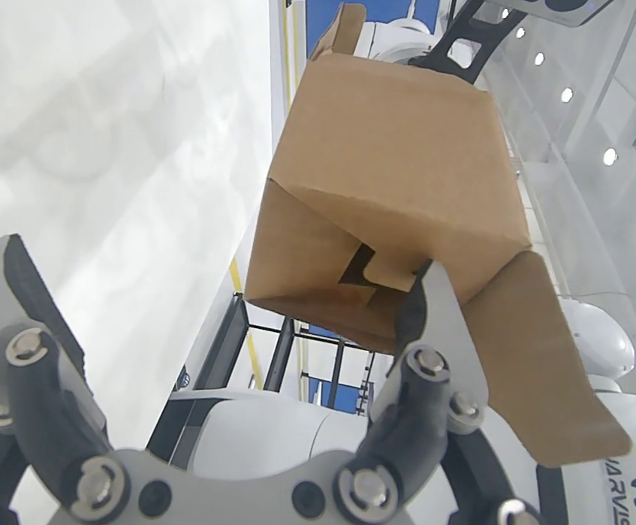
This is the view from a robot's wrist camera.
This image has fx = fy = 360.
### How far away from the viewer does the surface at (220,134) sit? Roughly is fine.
About 42 centimeters.

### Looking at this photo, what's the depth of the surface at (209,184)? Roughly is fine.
About 42 centimeters.

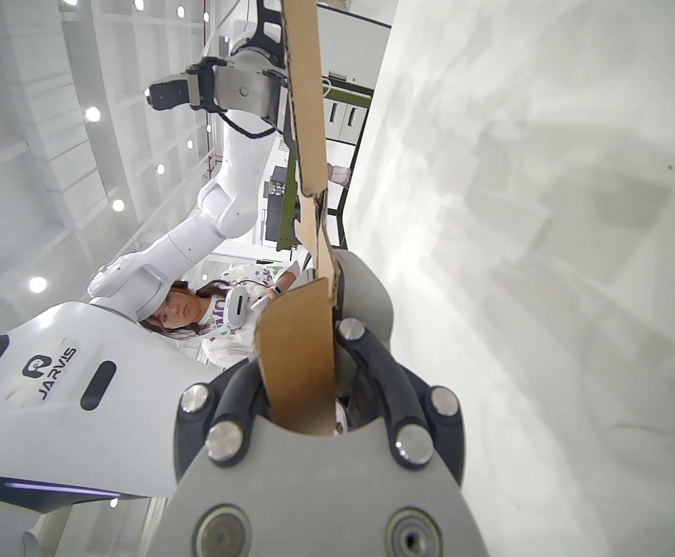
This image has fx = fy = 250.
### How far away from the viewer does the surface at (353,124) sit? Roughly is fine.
About 144 centimeters.

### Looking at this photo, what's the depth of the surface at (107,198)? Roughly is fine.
About 417 centimeters.

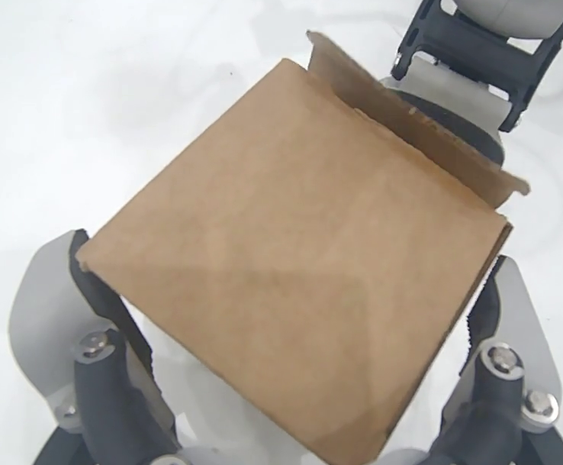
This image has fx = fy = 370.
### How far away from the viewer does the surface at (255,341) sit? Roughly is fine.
About 8 centimeters.

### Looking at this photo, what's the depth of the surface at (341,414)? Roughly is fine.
About 8 centimeters.

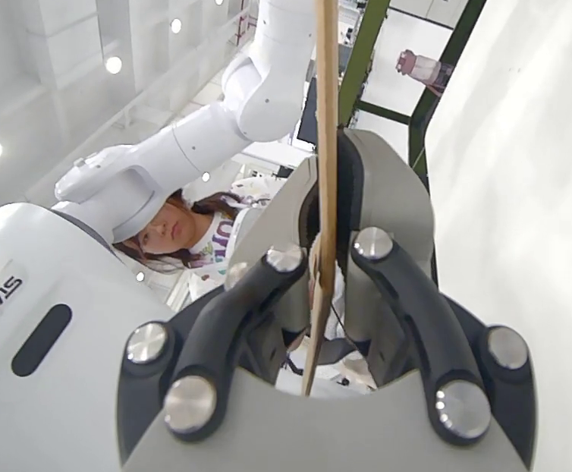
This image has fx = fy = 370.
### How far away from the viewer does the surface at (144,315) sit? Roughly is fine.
About 47 centimeters.

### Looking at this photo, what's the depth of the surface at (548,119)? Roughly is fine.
About 27 centimeters.

